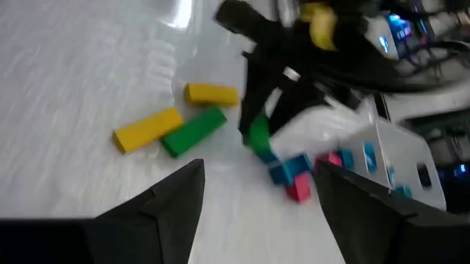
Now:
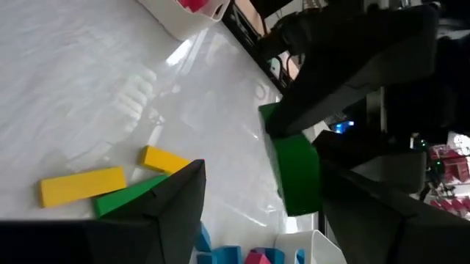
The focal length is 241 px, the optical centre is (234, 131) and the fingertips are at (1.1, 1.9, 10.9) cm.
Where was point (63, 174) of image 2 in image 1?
[130, 122]
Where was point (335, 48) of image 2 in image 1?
out of view
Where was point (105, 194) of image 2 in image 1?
[169, 133]
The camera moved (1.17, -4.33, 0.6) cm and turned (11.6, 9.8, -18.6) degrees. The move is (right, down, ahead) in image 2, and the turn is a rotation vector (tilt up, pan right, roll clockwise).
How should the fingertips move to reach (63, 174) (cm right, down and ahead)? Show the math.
Match in image 1: (130, 122)
Lens distortion: small
With the camera's turn undone = (130, 122) rotated by (-11.6, -9.8, 18.6) degrees = (79, 129)
Shift in y = 129 − 174 = -45 px
Pixels from centre = 129 − 131 = -2 px
Depth = (focal length × move down − pixels from centre × move ahead) ÷ shift = (241 × (-4.33) − (-2) × 0.6) ÷ (-45) = (-1043.53 − (-1.2)) ÷ (-45) = -1042.33 ÷ (-45) = 23.2 cm
Right of the camera ≈ -16.7 cm
Down from the camera ≈ 4.1 cm
Offset = (right, down, depth) − fingertips = (-16.7, 4.1, 23.2) − (1.1, 1.9, 10.9) = (-17.8, 2.2, 12.3) cm
Between the fingers? no
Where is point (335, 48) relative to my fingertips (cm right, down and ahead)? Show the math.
Match in image 1: out of view, so can't triangulate
Estimated depth ≈ 12.5 cm
Right of the camera = (x − centre x) × depth ÷ focal length = (335 − 234) × 12.5 ÷ 241 = 5.2 cm
Down from the camera = (y − centre y) × depth ÷ focal length = (48 − 131) × 12.5 ÷ 241 = -4.3 cm
Offset = (right, down, depth) − fingertips = (5.2, -4.3, 12.5) − (1.1, 1.9, 10.9) = (4.1, -6.2, 1.6) cm
Between the fingers? no
